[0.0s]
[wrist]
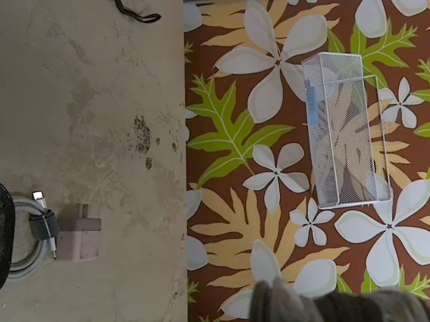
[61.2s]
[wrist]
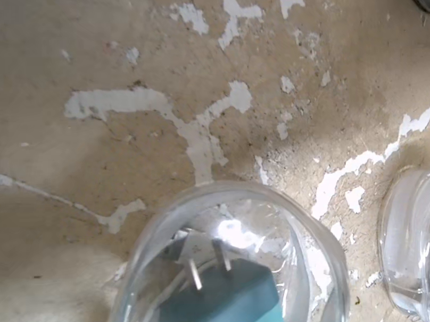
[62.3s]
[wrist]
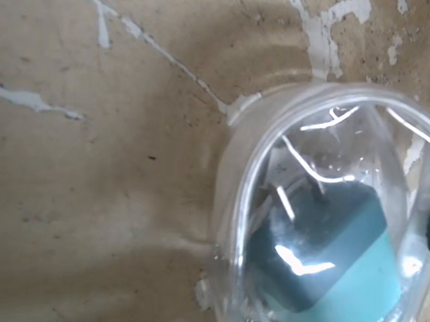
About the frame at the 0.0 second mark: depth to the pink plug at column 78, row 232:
0.459 m
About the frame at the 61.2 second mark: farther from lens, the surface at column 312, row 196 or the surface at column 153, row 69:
The surface at column 312, row 196
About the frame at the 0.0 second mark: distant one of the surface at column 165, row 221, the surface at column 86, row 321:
The surface at column 165, row 221
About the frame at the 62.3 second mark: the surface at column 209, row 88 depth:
0.117 m
